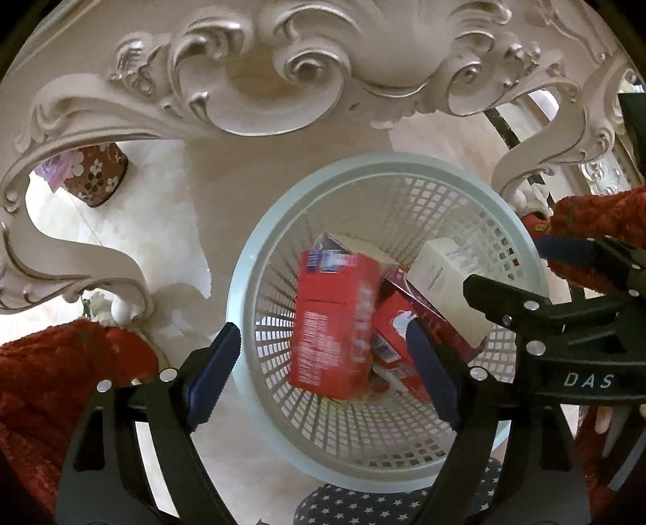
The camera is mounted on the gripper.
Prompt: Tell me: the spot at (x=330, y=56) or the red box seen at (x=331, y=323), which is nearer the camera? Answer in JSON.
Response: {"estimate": "spot at (x=330, y=56)"}

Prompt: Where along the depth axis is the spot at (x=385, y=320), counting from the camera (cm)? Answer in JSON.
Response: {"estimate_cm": 19.9}

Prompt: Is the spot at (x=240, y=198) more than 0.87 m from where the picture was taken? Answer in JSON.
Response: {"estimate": false}

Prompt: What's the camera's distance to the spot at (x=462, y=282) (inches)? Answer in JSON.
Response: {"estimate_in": 7.0}

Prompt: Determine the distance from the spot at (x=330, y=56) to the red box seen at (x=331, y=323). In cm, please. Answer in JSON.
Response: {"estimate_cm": 15.2}

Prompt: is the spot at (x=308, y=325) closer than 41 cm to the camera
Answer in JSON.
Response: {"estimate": true}

